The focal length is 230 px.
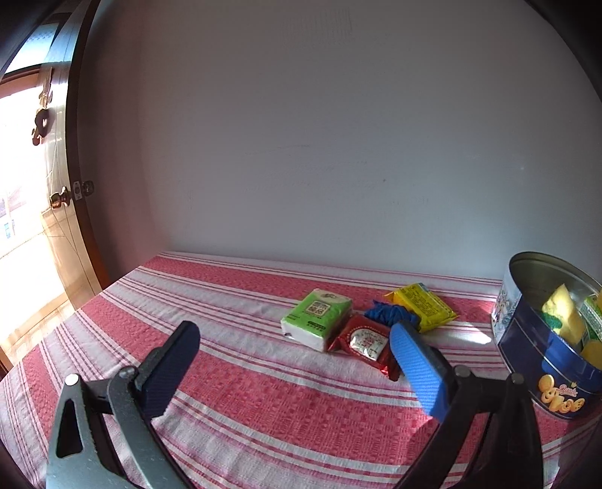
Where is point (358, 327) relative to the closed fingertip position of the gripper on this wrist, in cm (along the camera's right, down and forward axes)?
(6.2, 3.4, 8.5)

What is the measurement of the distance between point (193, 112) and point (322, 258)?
0.389m

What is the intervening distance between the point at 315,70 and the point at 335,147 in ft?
0.436

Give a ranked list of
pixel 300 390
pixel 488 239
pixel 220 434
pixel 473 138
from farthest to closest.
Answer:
pixel 488 239, pixel 473 138, pixel 300 390, pixel 220 434

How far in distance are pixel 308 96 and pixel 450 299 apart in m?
0.369

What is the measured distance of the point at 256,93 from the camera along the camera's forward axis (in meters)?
0.317

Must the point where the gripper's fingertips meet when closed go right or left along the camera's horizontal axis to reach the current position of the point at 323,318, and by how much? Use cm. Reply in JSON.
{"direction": "right", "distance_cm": 3.0}

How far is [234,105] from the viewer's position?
0.339 metres

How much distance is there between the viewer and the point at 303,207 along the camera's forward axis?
0.382 meters

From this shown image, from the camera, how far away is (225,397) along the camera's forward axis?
18.1cm

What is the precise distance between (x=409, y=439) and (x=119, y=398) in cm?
19.2

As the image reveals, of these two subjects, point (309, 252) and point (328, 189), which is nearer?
point (328, 189)

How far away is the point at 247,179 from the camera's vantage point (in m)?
0.395

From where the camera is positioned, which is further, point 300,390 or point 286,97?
point 286,97

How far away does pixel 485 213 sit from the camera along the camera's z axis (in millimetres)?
265

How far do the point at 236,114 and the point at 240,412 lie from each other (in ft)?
1.410

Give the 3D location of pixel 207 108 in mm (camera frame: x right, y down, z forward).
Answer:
(-168, -284, 358)

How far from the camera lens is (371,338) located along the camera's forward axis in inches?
7.95

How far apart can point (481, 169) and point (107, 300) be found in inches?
26.41

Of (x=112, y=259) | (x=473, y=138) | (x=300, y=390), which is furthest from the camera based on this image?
(x=112, y=259)

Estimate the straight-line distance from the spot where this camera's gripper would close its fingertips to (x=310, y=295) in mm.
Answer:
146

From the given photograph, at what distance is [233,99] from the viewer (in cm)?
33.5

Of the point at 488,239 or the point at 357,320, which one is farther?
the point at 488,239

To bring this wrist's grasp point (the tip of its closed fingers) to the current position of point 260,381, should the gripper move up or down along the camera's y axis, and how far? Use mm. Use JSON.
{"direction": "down", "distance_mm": 84}

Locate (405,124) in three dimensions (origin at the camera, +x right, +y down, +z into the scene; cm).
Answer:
(15.5, -18.7, 26.3)

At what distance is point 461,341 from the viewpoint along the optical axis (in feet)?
0.677

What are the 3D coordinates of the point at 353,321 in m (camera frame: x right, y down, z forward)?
(0.059, 0.066, 0.227)
